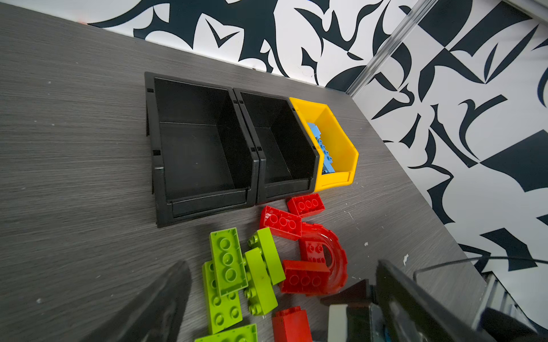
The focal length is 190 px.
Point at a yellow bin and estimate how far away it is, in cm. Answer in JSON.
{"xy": [314, 113], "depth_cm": 46.1}
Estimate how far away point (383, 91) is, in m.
0.781
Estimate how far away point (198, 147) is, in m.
0.322
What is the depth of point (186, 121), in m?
0.334
